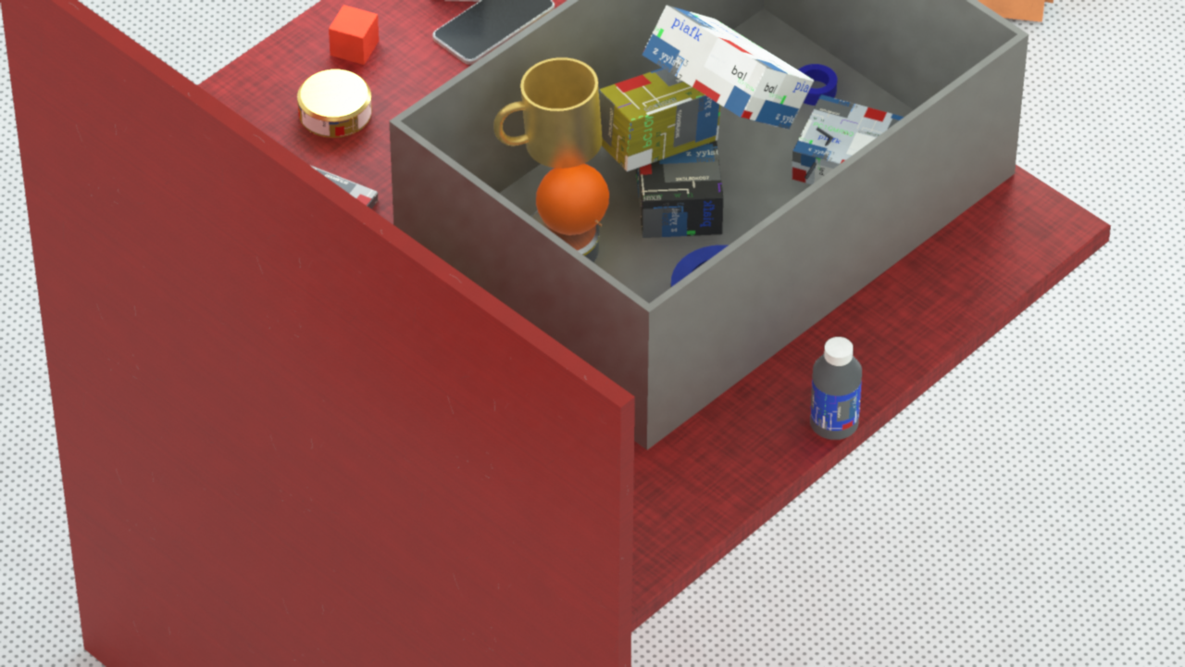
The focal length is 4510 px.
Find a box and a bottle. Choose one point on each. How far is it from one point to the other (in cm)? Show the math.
Box: at (728, 68), depth ≈ 495.8 cm
Bottle: at (836, 391), depth ≈ 485.2 cm
Difference across the image ≈ 37.1 cm
Depth difference = 495.8 - 485.2 = 10.6 cm
Distance = √(difference across the image² + depth difference²) = √(37.1² + 10.6²) = 38.6 cm
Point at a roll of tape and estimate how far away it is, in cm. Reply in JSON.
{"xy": [822, 77], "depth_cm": 527.5}
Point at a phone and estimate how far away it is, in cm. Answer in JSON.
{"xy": [489, 26], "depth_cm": 533.7}
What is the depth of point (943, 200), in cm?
509.2
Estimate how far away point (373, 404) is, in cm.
483.0
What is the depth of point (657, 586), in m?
4.770
